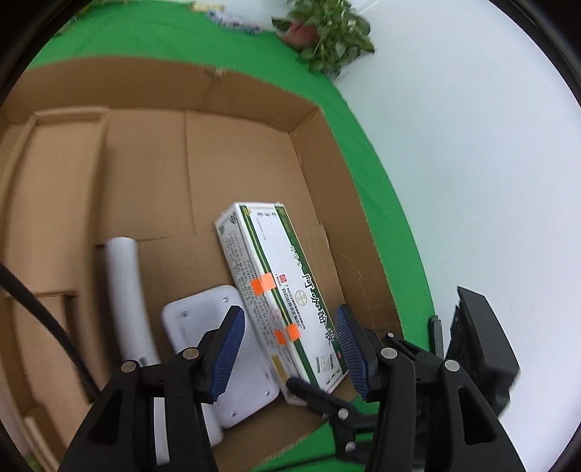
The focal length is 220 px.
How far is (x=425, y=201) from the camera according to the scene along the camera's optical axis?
1.915ft

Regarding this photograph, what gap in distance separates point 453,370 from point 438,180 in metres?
0.680

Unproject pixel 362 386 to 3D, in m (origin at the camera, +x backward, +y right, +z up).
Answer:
(-0.066, 0.027, -0.050)

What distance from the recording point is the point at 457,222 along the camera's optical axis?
0.502 meters

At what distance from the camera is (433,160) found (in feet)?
1.809

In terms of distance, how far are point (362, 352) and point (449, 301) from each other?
2.110 ft

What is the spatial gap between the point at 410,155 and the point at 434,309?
51.5cm

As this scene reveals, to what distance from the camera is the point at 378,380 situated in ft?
0.212

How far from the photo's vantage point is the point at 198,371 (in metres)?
0.064

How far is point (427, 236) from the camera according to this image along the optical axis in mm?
581

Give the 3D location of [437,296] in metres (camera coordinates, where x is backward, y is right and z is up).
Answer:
(-0.553, 0.452, -0.147)

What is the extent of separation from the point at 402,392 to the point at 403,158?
75.9 cm

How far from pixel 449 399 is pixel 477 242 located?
0.634 m

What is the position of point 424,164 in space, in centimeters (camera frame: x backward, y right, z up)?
(-57.7, 43.7, 26.6)

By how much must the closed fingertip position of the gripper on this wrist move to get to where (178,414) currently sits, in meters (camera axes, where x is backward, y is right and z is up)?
(0.088, -0.029, -0.010)

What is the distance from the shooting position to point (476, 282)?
45.4 centimetres

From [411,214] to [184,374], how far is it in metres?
0.724

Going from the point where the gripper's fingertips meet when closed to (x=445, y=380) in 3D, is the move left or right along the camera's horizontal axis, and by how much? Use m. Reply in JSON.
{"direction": "right", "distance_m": 0.054}

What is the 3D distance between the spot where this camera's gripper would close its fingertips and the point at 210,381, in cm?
7.5

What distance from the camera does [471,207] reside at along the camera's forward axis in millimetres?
466

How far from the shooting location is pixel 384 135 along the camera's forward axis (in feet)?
2.213
